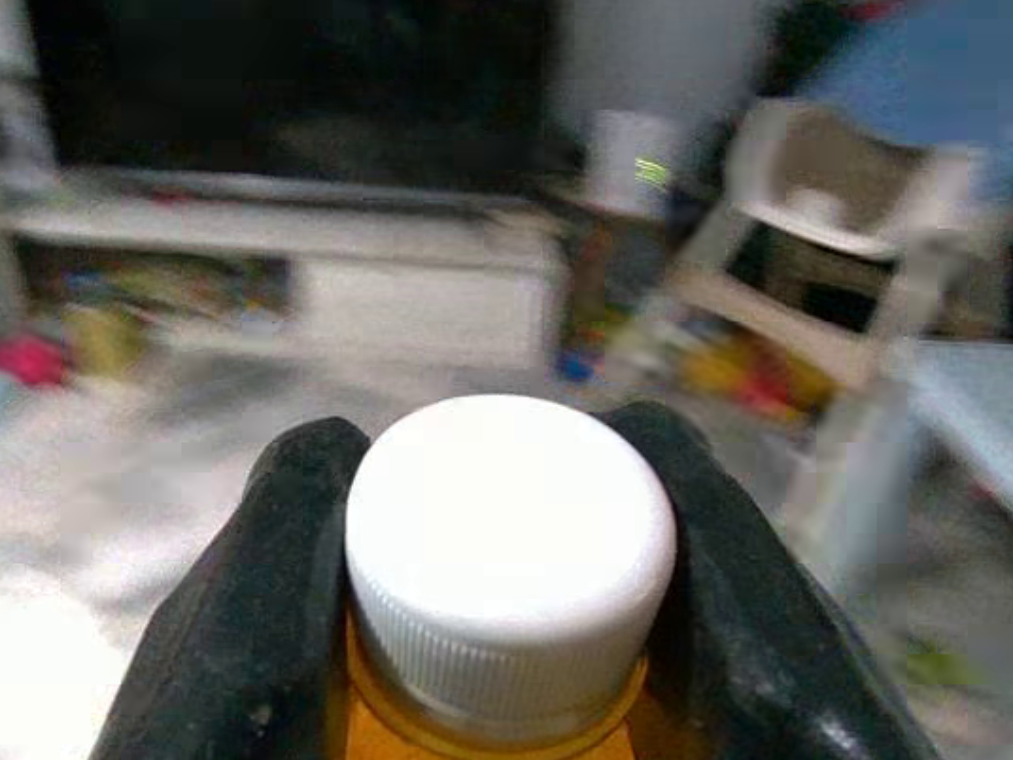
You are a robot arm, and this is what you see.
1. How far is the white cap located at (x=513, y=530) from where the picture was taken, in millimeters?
It's 63 millimeters away.
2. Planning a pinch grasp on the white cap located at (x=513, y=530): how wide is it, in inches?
Best guess: 1.1 inches.
